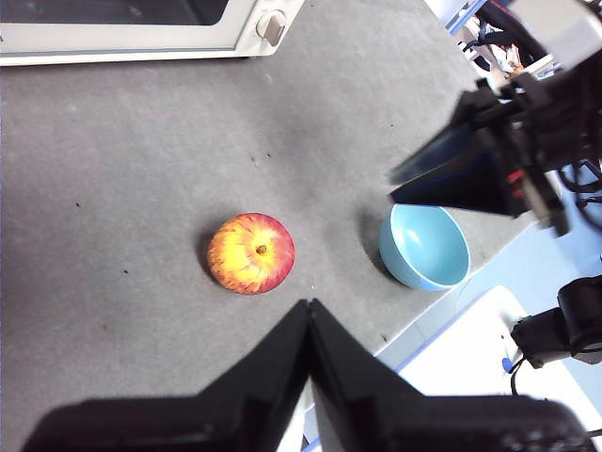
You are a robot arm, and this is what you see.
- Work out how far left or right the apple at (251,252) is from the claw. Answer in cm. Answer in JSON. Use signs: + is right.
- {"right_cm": -5.1}
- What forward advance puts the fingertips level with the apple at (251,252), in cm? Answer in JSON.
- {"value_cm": 24.0}
